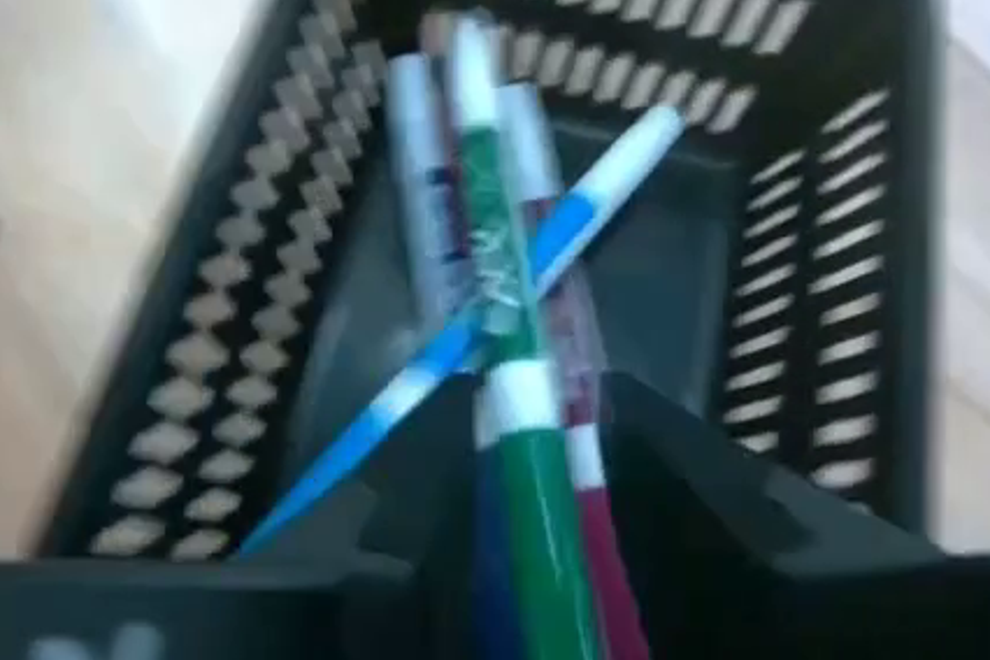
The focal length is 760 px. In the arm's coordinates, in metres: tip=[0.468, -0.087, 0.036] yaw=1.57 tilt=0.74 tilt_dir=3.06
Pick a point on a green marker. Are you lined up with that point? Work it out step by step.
Green marker: pixel (547, 563)
Where the gripper would land if lowered vertically: (536, 403)
Gap right in the picture ≈ 0.000 m
Gap up in the picture ≈ -0.022 m
Picture right, in the arm's axes = (cos(yaw), sin(yaw)) = (cos(1.57), sin(1.57)) = (0.001, 1.000)
Picture up, in the arm's axes = (-sin(yaw), cos(yaw)) = (-1.000, 0.001)
Move = gap right · picture right + gap up · picture up = 0.000 · (0.001, 1.000) + (-0.022) · (-1.000, 0.001) = (0.022, 0.000) m
Goal = tip + move = (0.468, -0.087) + (0.022, 0.000) = (0.490, -0.087) m
Length of the move = √(0.022² + 0.000²) = 0.022 m
Lined up (within 0.02 m)? 0.022 ≥ 0.02, so no
